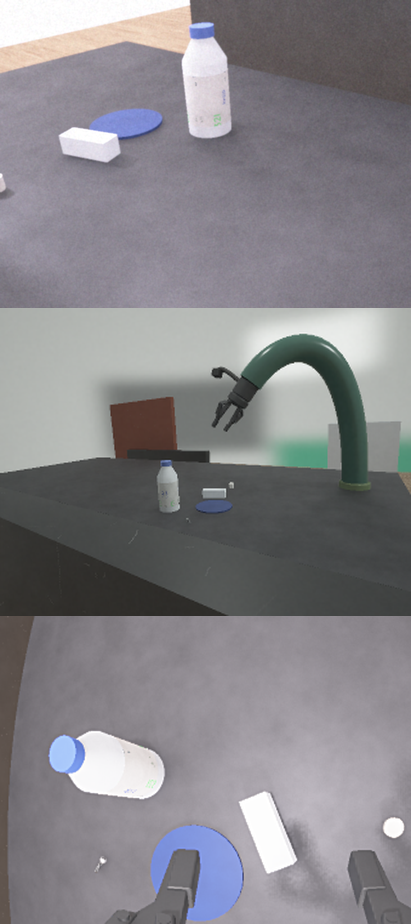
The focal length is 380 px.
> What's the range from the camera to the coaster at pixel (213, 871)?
It's about 386 millimeters away.
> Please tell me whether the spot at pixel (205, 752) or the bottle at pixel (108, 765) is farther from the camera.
The spot at pixel (205, 752) lies farther out.
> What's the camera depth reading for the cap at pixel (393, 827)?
Around 318 millimeters.
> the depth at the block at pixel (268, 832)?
The camera is 350 millimeters from the block at pixel (268, 832).
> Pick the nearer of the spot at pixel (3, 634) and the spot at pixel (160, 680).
The spot at pixel (160, 680), by the look of it.
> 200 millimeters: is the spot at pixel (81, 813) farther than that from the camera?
yes
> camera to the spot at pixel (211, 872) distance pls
It's roughly 387 millimeters from the lens.
